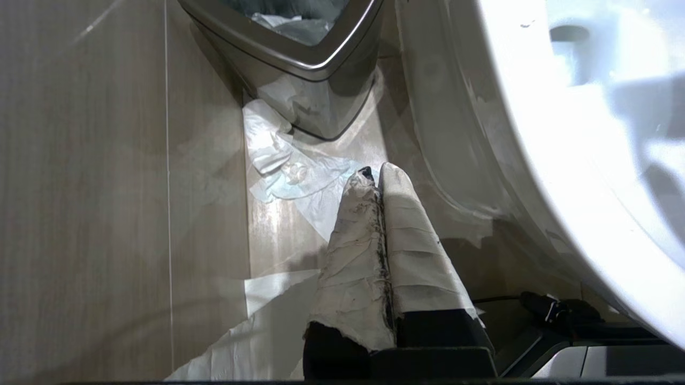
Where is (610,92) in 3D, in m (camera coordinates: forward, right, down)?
(0.401, 0.306, -0.119)

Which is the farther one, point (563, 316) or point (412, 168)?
point (412, 168)

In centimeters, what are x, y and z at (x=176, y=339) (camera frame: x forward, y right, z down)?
(38.5, -18.1, 15.7)

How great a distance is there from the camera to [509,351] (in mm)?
430

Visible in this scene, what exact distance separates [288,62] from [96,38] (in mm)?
167

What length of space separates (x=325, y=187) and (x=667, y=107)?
475mm

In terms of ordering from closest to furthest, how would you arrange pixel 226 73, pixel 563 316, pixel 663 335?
pixel 663 335
pixel 563 316
pixel 226 73

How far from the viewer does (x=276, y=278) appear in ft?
2.070

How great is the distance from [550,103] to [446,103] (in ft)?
1.368

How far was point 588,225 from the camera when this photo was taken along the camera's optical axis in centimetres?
21.9

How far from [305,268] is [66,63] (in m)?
0.471

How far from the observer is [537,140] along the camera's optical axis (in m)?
0.225

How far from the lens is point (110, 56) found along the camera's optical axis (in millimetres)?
301

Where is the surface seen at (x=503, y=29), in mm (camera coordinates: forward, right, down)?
(233, 107, -111)

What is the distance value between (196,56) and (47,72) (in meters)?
0.264

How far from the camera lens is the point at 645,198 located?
36.3cm

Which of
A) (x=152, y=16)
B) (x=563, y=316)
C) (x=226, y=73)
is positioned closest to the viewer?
(x=152, y=16)

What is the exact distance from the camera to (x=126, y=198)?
0.313m

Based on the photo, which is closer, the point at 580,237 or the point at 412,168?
the point at 580,237

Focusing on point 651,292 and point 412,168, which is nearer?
point 651,292

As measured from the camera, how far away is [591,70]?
0.417 meters

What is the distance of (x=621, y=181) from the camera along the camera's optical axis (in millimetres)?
372

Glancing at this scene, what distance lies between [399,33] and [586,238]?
2.022 ft
